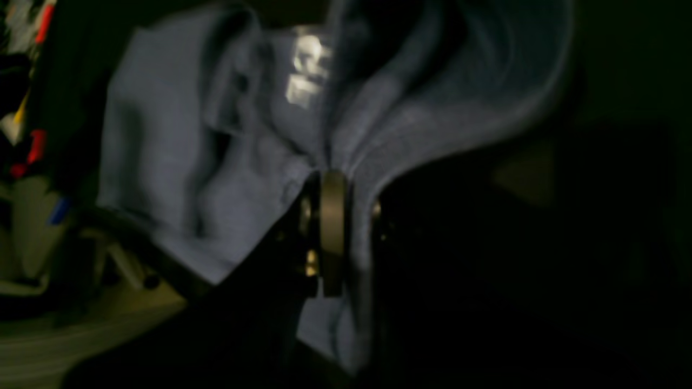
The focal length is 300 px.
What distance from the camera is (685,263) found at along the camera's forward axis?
0.431ft

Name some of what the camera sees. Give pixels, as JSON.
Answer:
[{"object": "t-shirt", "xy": [179, 162]}]

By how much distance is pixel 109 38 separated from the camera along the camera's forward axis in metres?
0.34

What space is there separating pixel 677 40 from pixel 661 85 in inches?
0.88

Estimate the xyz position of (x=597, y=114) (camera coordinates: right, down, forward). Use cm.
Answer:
(12.0, -3.9, 14.1)

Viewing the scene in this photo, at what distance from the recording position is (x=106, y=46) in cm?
34.0

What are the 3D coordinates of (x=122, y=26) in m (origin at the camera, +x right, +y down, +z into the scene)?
(-0.252, -0.190, 0.329)

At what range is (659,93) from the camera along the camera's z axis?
0.14 meters

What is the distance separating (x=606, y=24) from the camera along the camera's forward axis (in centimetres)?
14.8

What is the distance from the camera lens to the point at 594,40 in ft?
0.48

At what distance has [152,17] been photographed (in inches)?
12.06

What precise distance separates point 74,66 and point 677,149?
0.56 meters

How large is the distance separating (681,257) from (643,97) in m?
0.08

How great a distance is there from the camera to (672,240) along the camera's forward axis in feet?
0.44
